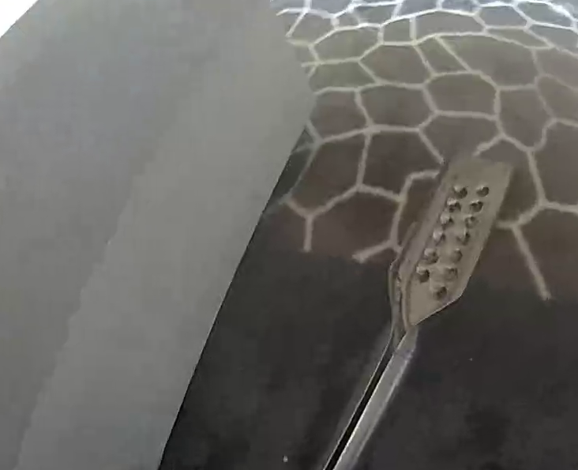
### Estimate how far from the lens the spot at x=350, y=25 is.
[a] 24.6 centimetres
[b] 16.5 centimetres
a

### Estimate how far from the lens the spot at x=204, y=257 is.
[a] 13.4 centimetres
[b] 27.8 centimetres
a

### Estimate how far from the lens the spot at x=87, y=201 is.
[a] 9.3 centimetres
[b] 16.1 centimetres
a

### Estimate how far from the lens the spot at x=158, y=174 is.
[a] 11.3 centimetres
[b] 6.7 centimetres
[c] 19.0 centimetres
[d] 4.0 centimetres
a

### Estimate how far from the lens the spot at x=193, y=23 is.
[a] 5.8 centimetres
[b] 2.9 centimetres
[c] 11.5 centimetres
c

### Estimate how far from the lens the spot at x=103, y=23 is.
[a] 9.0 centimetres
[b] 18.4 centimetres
a

